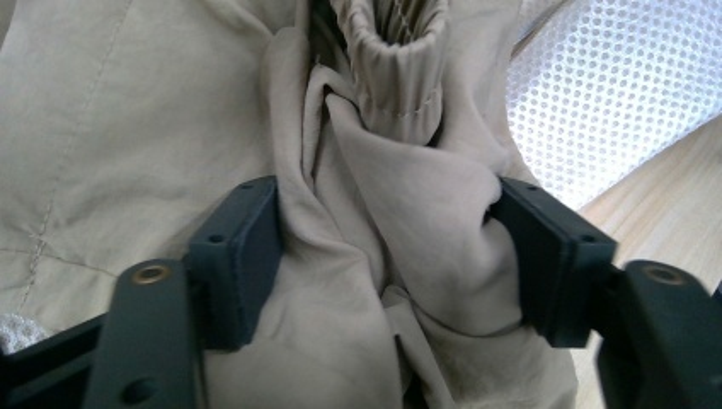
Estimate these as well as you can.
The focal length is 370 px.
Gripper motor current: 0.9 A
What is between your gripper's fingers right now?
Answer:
Bunched beige fabric
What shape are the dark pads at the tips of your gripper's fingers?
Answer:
They are blocky and roughly rectangular.
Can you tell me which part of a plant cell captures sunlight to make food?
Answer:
The chloroplast
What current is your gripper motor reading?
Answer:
0.9 A
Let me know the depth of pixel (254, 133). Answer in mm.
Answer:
Approximately 117 mm
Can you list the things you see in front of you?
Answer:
I see crumpled beige cloth, white mesh material, a light wood-look surface and the dark fingers of my gripper.
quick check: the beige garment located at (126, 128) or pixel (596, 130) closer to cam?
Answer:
The beige garment located at (126, 128)
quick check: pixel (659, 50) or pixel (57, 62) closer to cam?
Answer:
Pixel (57, 62)
